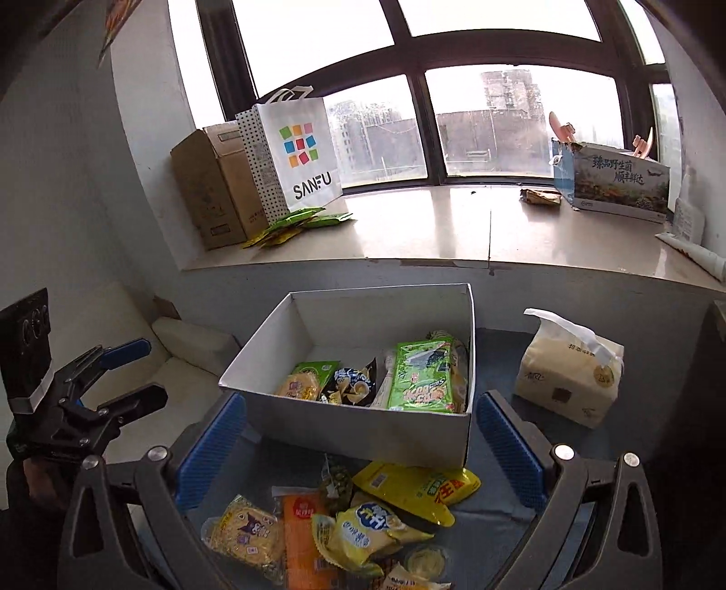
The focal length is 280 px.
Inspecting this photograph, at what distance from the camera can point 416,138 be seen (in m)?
0.78

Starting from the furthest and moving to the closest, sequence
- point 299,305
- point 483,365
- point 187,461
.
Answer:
point 299,305
point 483,365
point 187,461

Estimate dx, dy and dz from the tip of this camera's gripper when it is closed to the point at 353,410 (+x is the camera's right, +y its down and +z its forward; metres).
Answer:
(-0.005, 0.051, 0.113)

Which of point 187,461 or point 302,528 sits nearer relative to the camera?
point 187,461

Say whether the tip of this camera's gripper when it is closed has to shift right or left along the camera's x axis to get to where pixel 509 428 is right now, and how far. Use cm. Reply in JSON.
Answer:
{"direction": "right", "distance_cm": 5.0}

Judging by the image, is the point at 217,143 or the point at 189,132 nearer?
the point at 217,143

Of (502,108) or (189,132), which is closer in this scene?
(502,108)

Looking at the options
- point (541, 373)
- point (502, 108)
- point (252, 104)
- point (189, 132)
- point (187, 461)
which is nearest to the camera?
point (187, 461)

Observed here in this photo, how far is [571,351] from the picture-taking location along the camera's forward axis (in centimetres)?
25.4

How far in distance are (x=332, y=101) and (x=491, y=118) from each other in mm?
556

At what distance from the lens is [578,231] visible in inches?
15.22

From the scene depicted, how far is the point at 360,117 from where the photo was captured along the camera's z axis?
805 mm

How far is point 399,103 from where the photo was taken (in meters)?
0.72

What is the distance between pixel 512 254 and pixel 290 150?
708 mm

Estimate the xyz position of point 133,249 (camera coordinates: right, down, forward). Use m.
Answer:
(-0.986, -0.281, 0.907)

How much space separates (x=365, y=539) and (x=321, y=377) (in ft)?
0.85

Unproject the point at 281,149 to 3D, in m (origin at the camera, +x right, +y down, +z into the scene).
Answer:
(-0.228, -0.489, 0.703)

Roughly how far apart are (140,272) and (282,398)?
48.41 inches

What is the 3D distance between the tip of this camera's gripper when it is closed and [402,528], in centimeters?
18.0

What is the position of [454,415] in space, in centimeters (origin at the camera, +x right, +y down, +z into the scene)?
(7.8, 8.3, 20.6)

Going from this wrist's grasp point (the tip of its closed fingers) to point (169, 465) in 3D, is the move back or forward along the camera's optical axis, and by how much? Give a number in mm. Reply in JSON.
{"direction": "back", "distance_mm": 71}

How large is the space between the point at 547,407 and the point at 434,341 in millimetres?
180

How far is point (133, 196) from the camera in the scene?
2.193 feet

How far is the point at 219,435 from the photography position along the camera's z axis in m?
0.08

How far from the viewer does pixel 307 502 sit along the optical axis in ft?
0.86

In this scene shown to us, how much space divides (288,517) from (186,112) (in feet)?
3.88

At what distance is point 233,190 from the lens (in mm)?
699
